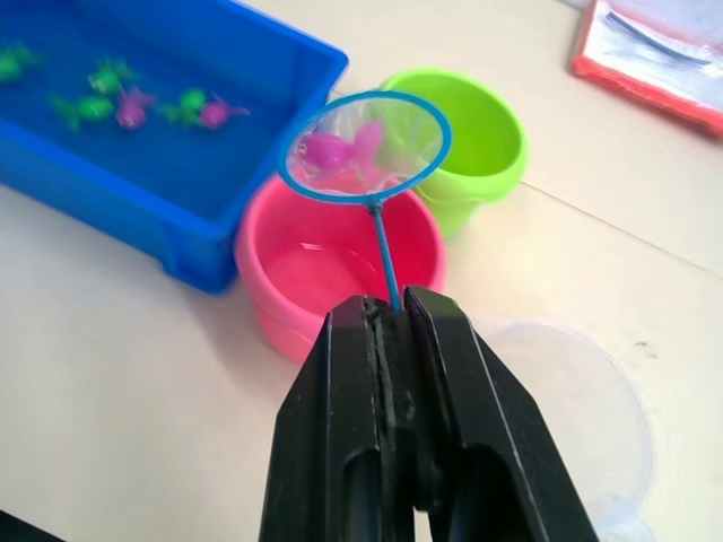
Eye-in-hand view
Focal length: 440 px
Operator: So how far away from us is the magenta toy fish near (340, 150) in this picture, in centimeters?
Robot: 19.8 centimeters
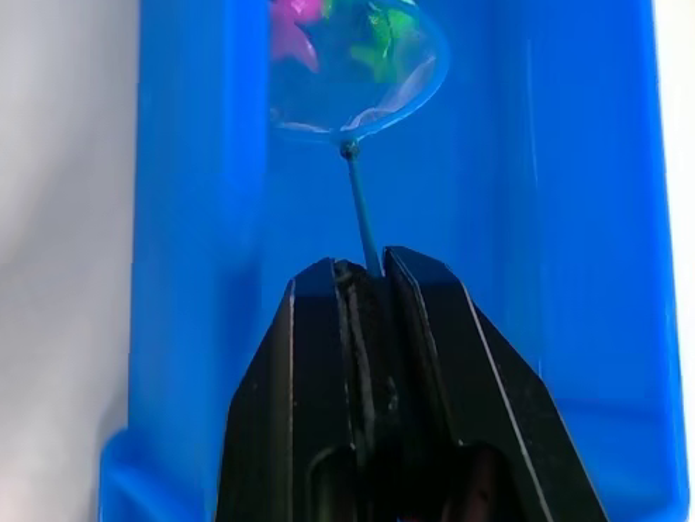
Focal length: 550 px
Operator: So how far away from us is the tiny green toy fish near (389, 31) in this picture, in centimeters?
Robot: 17.9 centimeters
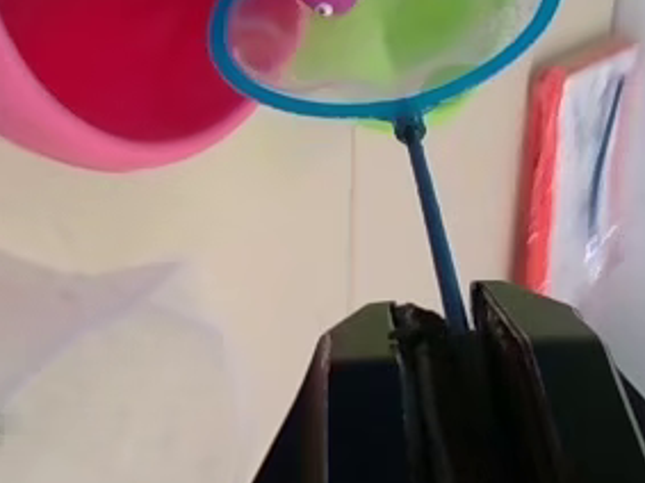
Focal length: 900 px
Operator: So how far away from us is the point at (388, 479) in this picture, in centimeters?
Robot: 6.2 centimeters
